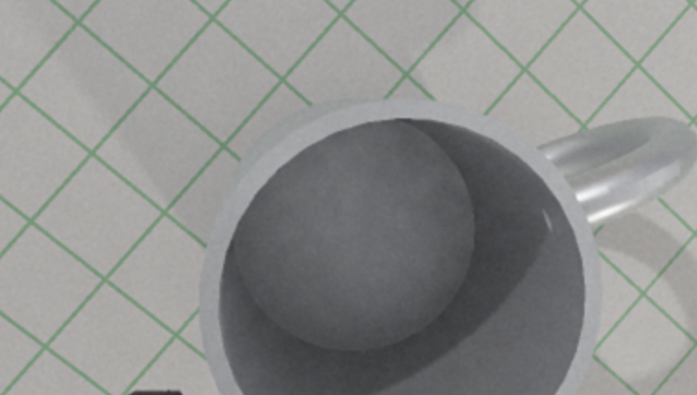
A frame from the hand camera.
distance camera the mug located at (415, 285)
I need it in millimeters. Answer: 270
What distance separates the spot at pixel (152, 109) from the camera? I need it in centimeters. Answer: 27
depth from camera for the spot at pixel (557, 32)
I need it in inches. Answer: 11
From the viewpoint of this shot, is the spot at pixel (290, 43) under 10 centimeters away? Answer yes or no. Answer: no
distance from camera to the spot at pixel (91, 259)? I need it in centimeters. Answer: 27
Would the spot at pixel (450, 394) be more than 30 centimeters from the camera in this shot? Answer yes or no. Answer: no
